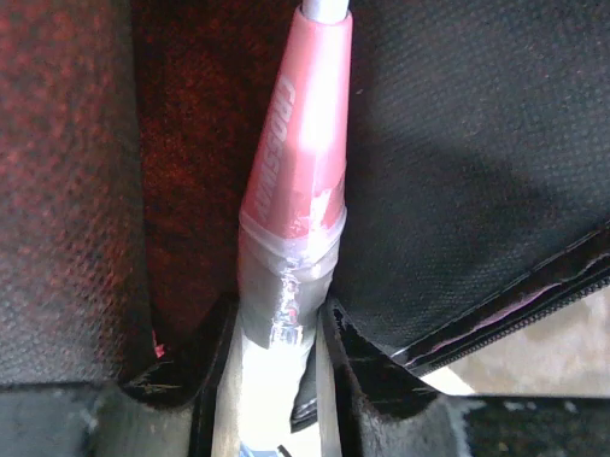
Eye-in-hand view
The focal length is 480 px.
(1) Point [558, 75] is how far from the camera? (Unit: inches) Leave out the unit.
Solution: 3.5
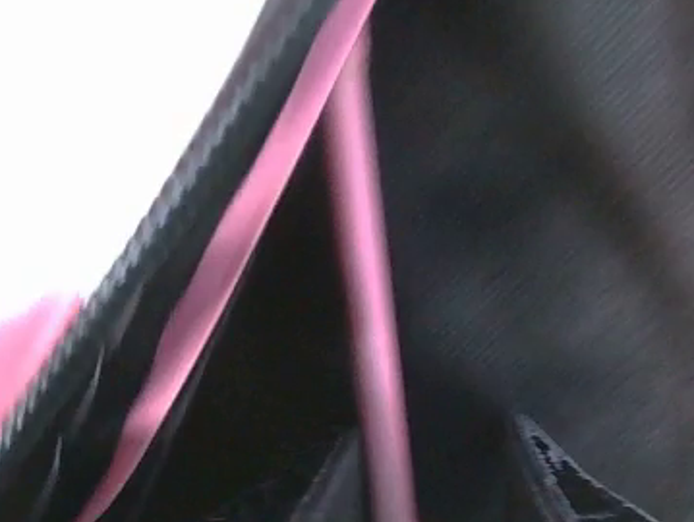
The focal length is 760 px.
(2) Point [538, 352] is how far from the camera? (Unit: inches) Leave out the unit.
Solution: 5.2
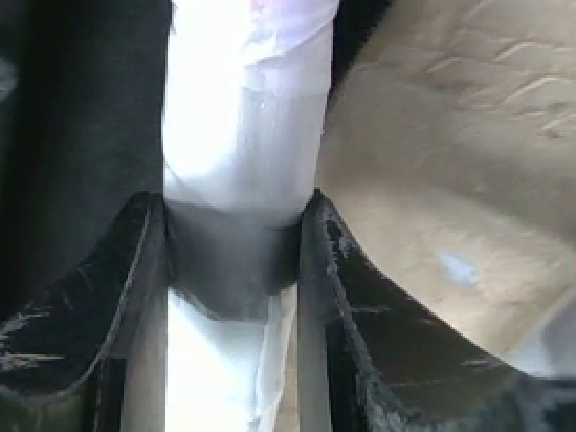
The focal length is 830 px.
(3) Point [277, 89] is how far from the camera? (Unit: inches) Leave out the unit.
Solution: 4.7
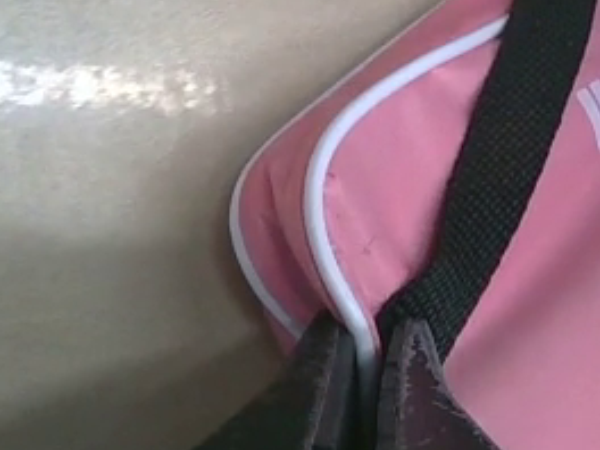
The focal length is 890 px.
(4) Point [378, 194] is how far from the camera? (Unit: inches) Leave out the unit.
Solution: 5.9
